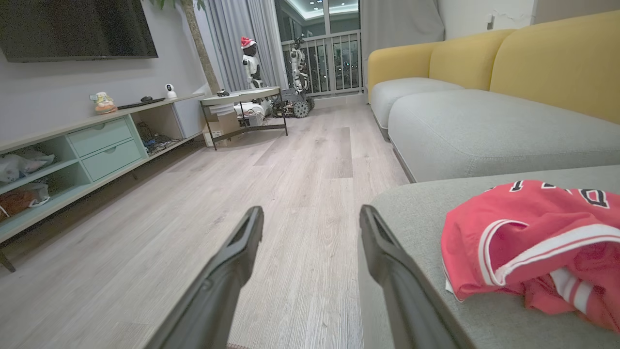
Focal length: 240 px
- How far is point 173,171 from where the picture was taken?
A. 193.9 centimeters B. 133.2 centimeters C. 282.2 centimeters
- A. 193.9 centimeters
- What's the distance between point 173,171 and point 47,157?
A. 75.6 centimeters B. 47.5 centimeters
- A. 75.6 centimeters
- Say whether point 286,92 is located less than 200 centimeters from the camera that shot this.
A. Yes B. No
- B. No
